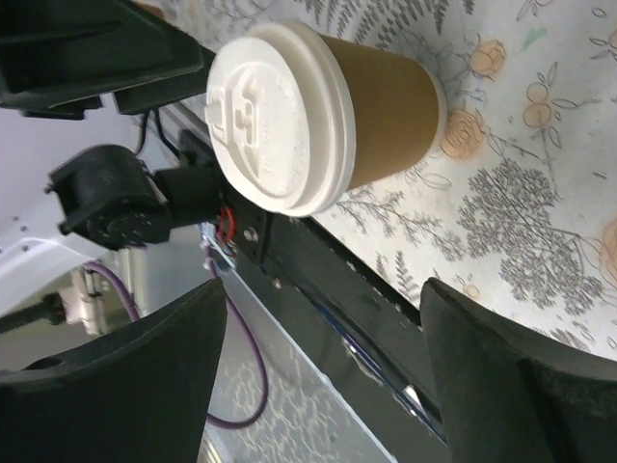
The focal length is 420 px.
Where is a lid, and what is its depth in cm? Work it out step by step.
Pixel: (280, 118)
Opposite edges: (255, 27), (306, 214)
Span in the image = √((306 - 255)² + (214 - 27)²) = 194 px
Physical span ≈ 8.5 cm
Distance = focal length · physical span / span in the image = 420 · 8.5 / 194 = 18.4 cm
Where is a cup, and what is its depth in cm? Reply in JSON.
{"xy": [325, 110], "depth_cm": 16.5}
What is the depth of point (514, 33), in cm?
19.5
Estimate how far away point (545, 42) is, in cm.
18.6
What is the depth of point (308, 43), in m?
0.167
